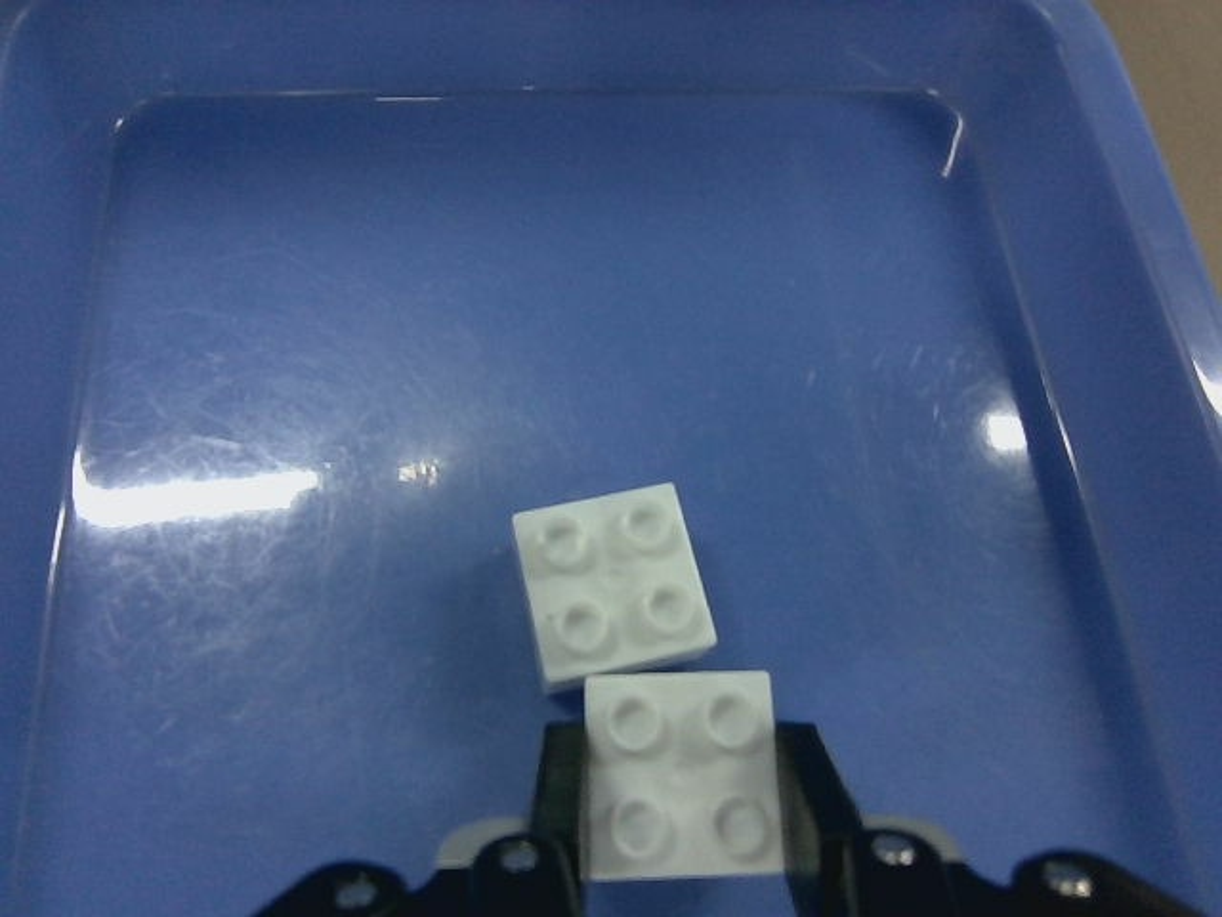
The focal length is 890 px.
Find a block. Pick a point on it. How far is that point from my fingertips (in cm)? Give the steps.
Where the fingertips would meet: pixel (680, 778), depth: about 16.0 cm
Block: pixel (617, 600), depth: about 16.0 cm
Ahead = object depth - fingertip depth = 16.0 - 16.0 = 0.0 cm
Right of the fingertips: about -1.1 cm
Down from the fingertips: about -3.2 cm
Straight-line distance = sqrt(ahead^2 + right^2 + down^2) = sqrt(0.0^2 + (-1.1)^2 + (-3.2)^2) = 3.4 cm
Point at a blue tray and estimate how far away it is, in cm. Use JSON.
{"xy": [371, 277], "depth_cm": 20.5}
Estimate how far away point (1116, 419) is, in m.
0.193
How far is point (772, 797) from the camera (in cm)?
14.2
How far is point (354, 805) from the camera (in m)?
0.163
